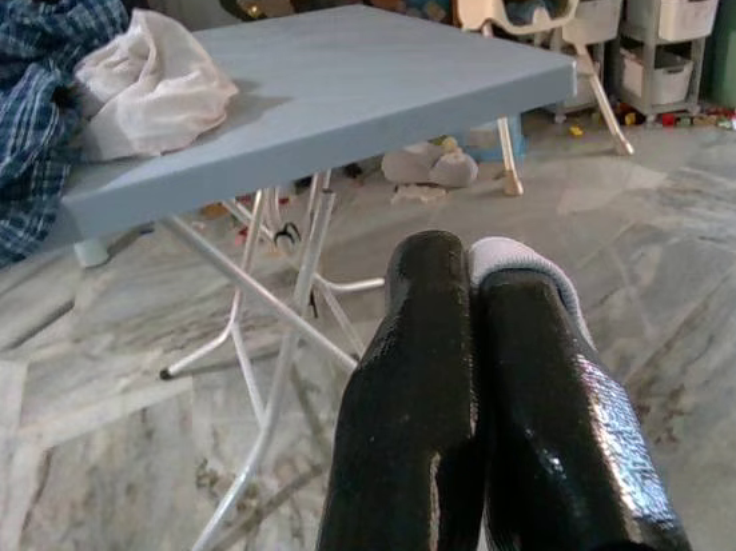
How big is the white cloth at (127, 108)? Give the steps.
Real span ≈ 16.1 cm
Opposite edges: (83, 147), (201, 47)
Span in the image = √((201 - 83)² + (147 - 47)²) = 155 px
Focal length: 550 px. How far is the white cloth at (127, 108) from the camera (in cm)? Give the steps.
Distance from the camera = focal length · real span / span in the image = 550 · 16.1 / 155 = 57.1 cm
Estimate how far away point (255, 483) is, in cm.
105.6
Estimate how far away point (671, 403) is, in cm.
111.4
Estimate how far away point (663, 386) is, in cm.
115.2
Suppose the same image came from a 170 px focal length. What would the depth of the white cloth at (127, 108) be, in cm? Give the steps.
Distance from the camera = focal length · real span / span in the image = 170 · 16.1 / 155 = 17.7 cm
